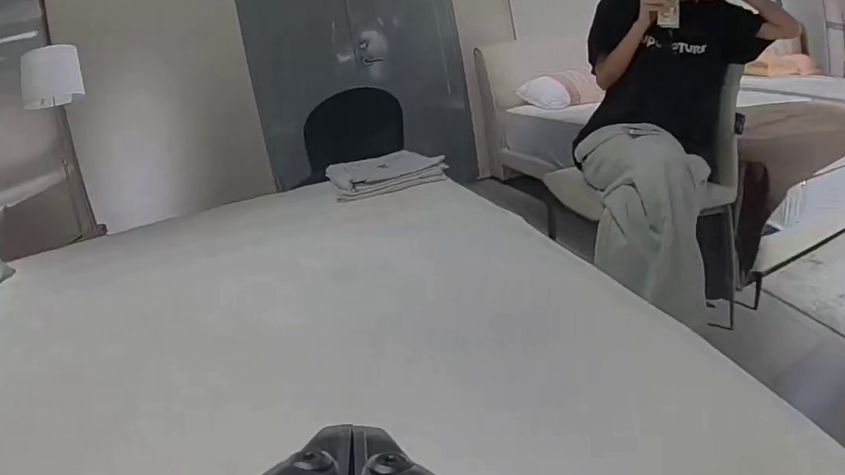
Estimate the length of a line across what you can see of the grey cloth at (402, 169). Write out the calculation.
True size ≈ 29.8 cm
Opposite edges: (334, 184), (443, 161)
Size in pixels = √((443 − 334)² + (184 − 161)²) = 111 px
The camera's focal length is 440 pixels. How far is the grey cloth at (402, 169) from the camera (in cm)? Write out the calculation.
Depth = focal length × true size / size in pixels = 440 × 29.8 / 111 = 118.1 cm
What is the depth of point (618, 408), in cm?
32.6
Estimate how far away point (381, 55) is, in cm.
281.0
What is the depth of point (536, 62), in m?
2.736
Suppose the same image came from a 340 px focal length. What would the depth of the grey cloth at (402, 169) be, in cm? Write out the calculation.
Depth = focal length × true size / size in pixels = 340 × 29.8 / 111 = 91.3 cm
